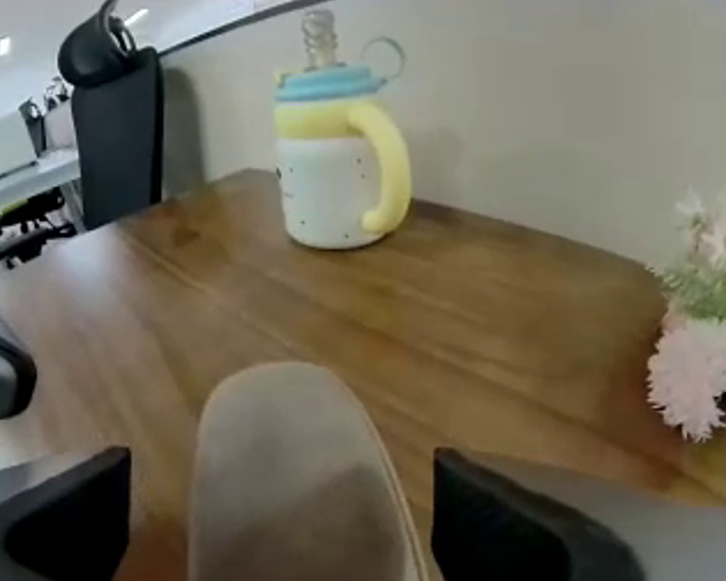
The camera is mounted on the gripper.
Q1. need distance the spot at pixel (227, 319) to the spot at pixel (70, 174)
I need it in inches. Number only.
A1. 55

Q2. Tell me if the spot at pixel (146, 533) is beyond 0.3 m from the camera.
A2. Nope.

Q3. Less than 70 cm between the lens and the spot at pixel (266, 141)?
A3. Yep.

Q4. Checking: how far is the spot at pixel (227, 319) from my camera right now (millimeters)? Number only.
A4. 259

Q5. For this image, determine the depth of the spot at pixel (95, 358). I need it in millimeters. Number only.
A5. 217

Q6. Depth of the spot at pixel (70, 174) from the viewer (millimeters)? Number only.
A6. 1037

